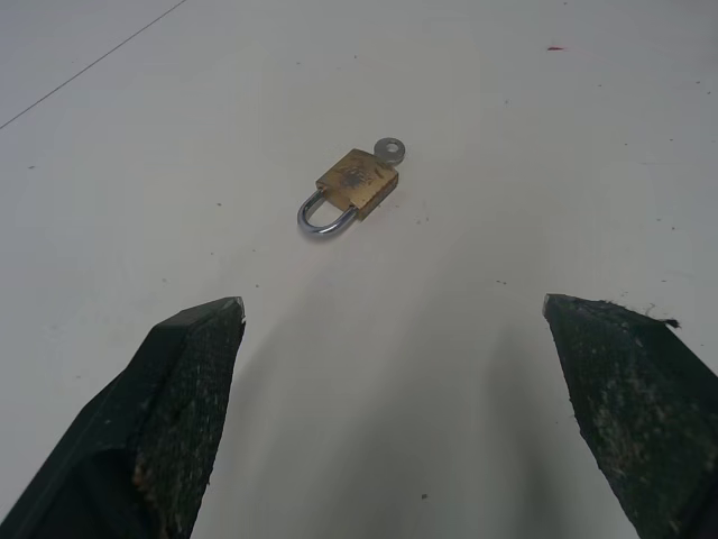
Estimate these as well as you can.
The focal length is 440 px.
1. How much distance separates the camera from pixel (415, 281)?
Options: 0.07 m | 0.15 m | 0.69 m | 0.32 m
0.15 m
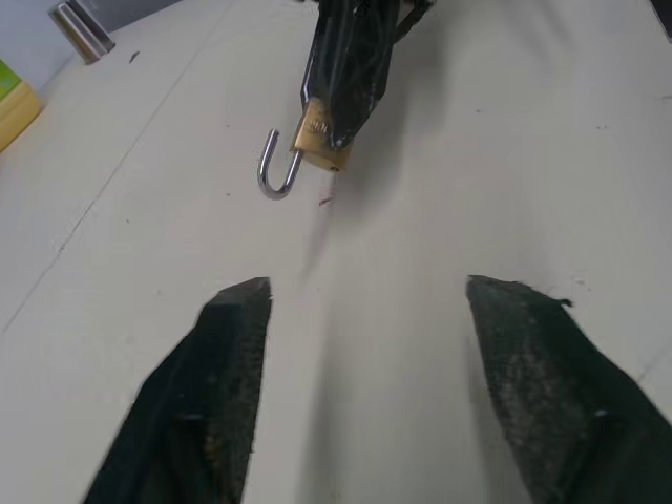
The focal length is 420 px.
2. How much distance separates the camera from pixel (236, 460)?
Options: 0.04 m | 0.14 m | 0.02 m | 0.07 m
0.07 m
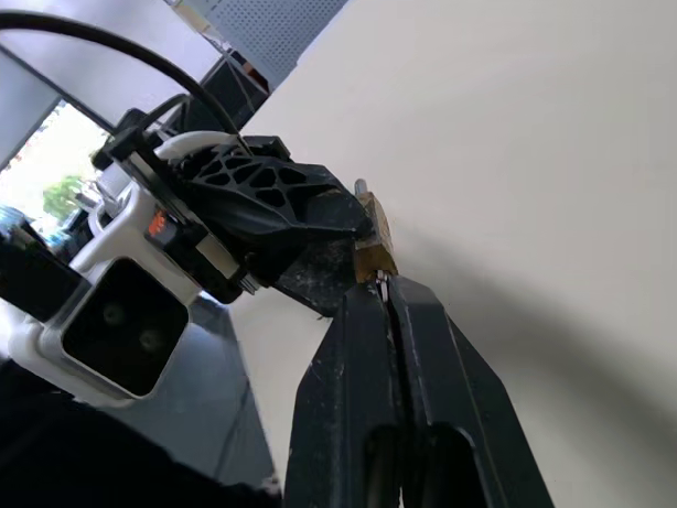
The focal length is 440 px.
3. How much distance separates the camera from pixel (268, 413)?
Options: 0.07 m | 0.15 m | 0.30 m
0.30 m
